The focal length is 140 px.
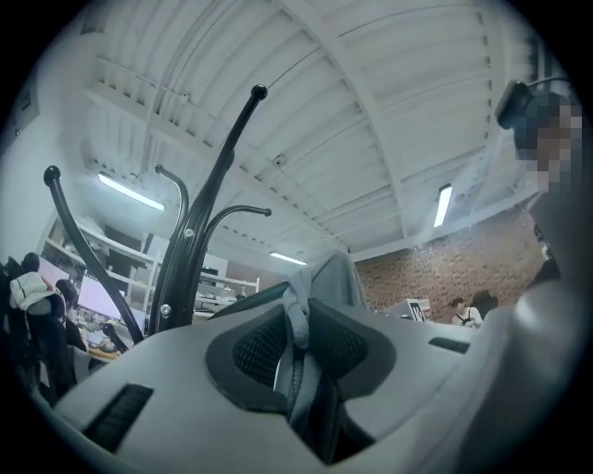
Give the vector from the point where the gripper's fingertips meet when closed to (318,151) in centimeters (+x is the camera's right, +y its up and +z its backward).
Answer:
(21.3, 96.3, -124.9)

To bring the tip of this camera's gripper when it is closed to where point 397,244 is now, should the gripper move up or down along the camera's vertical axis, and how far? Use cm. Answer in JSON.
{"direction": "down", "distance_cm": 15.9}

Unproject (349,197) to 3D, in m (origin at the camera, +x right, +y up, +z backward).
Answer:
(0.784, 0.572, -1.988)

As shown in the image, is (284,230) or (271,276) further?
(271,276)

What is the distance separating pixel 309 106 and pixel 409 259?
319.7 cm

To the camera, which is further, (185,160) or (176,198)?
(176,198)

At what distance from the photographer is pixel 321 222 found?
2.549 metres

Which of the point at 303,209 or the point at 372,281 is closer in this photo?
the point at 303,209

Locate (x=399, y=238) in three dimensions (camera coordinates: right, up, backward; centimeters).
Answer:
(246.7, -7.1, -292.9)

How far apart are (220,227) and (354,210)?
2.587 metres

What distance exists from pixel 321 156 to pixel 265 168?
67.5 cm

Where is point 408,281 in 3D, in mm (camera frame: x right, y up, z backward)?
(2277, -962, -2353)

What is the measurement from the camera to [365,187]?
179.7 cm

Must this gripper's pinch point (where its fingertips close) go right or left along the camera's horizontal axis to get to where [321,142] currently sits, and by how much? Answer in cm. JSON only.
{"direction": "right", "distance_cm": 24.2}

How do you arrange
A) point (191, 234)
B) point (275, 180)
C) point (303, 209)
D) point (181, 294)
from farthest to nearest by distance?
point (303, 209)
point (275, 180)
point (191, 234)
point (181, 294)

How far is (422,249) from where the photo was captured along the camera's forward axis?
2362 mm

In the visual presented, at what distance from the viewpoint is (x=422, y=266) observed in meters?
2.265

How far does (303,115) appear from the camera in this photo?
3.374 feet

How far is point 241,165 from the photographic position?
1481mm

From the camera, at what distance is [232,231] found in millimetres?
2831

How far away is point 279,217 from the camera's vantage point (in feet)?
7.921

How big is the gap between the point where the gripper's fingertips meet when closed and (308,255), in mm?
3887

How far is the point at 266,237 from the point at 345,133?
2.470m

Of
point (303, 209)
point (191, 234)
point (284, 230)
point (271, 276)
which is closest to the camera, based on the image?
point (191, 234)

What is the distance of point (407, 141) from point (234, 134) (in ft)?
6.117

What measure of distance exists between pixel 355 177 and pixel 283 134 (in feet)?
3.351

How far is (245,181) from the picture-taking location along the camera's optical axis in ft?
5.094
